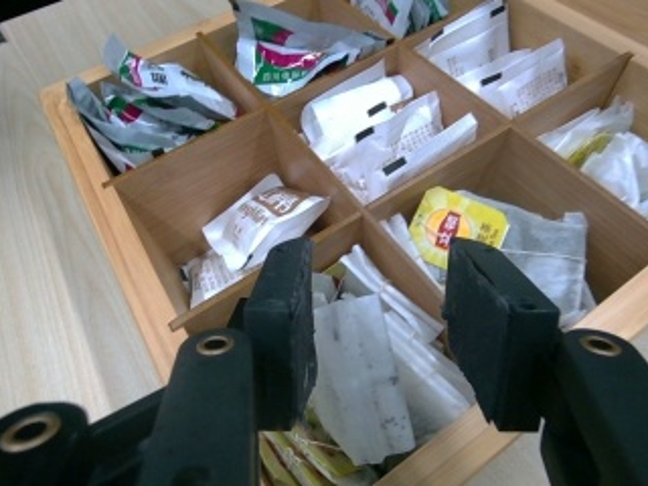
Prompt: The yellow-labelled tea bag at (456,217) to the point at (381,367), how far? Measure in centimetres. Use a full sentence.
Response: The yellow-labelled tea bag at (456,217) and the point at (381,367) are 7.0 centimetres apart.

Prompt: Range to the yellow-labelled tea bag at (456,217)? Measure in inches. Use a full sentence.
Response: The z-distance from the camera to the yellow-labelled tea bag at (456,217) is 6.2 inches.

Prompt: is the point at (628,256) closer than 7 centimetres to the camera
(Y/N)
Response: N

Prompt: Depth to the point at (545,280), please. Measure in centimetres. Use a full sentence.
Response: In this image, the depth of the point at (545,280) is roughly 14.8 centimetres.

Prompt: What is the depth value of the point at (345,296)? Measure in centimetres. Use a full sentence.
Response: The point at (345,296) is at a depth of 15.4 centimetres.

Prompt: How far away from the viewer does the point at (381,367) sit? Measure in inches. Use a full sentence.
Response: Along the camera's viewing axis, the point at (381,367) is 4.4 inches out.

